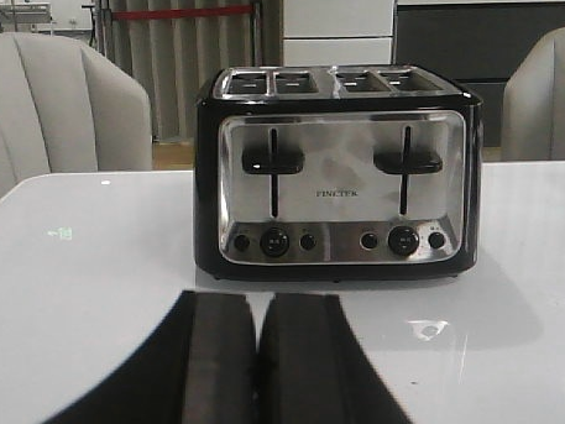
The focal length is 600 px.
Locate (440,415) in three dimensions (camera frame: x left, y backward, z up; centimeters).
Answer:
(-10.3, -40.6, -13.3)

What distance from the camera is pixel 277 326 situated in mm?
105

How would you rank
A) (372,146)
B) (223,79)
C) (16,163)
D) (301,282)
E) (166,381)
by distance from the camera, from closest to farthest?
(166,381) < (372,146) < (301,282) < (223,79) < (16,163)

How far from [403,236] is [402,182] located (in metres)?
0.050

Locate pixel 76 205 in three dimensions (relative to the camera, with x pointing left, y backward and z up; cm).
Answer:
(27.2, -79.0, 0.8)

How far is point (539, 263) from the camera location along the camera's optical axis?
621 millimetres

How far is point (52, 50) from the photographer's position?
1530 mm

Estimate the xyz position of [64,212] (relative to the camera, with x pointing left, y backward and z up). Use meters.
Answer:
(0.279, -0.771, 0.000)

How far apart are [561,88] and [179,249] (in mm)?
1412

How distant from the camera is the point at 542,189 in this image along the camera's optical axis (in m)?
0.839

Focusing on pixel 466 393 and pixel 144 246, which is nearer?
pixel 466 393

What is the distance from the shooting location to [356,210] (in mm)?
546

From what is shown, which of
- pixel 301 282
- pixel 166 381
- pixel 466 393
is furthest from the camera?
pixel 301 282

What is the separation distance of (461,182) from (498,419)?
207 mm

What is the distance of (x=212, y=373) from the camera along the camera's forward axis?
90 mm

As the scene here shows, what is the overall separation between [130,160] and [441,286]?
3.910ft

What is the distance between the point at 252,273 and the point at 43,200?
397 mm

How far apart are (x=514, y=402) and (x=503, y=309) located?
131 millimetres

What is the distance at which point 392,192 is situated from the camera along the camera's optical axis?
21.25 inches

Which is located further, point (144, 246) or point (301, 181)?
point (144, 246)

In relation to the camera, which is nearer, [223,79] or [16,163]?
[223,79]

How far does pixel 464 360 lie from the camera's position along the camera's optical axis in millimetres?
465

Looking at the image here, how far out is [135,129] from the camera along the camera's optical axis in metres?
1.599
